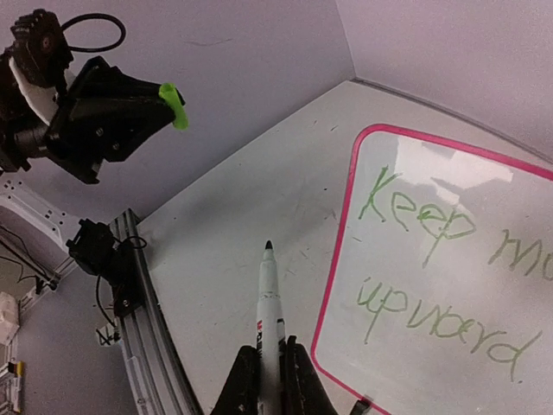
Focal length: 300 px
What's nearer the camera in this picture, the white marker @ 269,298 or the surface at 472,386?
The white marker @ 269,298 is the nearer one.

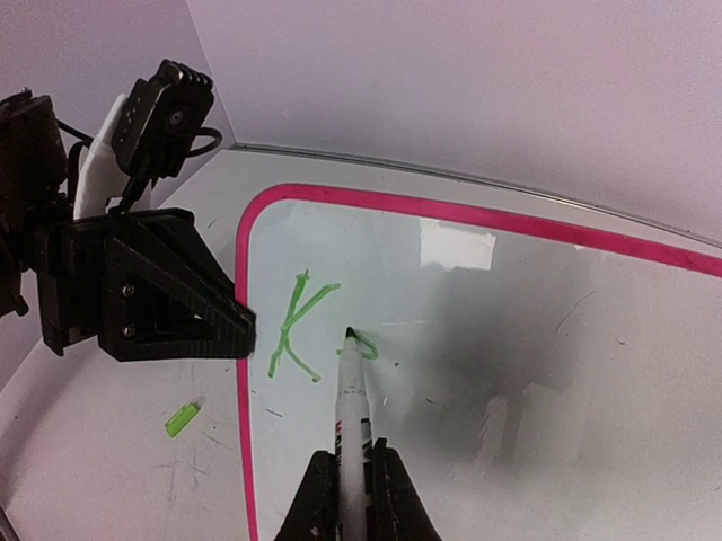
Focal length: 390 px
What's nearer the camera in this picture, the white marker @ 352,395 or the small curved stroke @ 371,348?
The white marker is the nearer one.

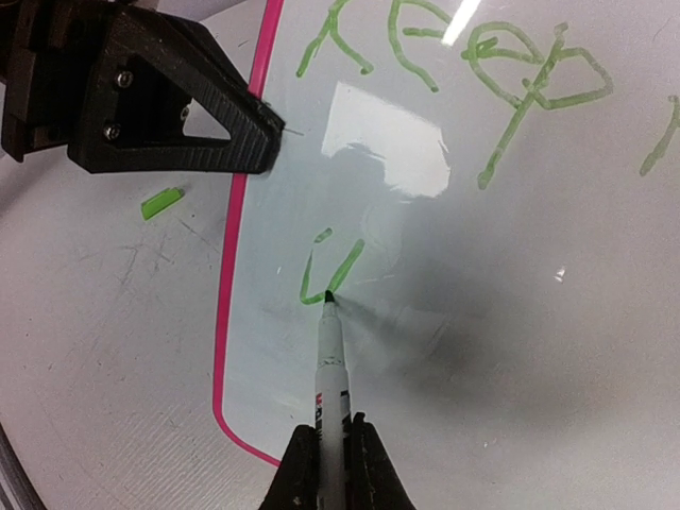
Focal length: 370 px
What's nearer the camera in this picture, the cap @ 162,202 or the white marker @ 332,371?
The white marker is the nearer one.

